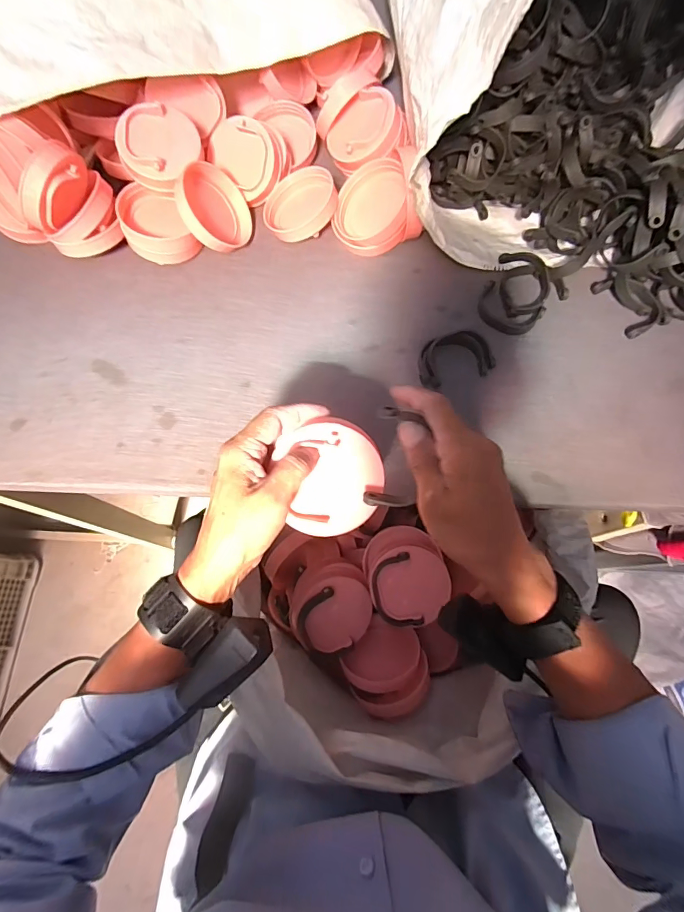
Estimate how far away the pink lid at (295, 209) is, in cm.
53.5
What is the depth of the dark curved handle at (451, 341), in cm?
46.3
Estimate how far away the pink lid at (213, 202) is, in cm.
52.0
